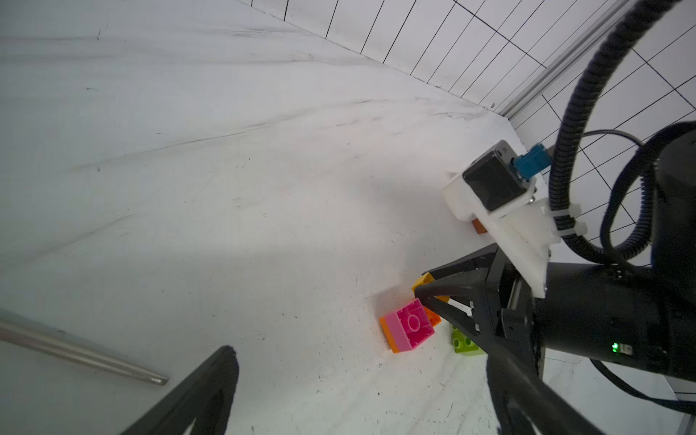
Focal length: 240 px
What is the remaining forward travel for the fingers to reach the metal rod at (73, 349)? In cm, please. Just the number.
2.6
How far is the metal rod at (73, 349) laterally from where the fingertips are? In cm, please. Just the number. Use signs: + is right.
-15.6
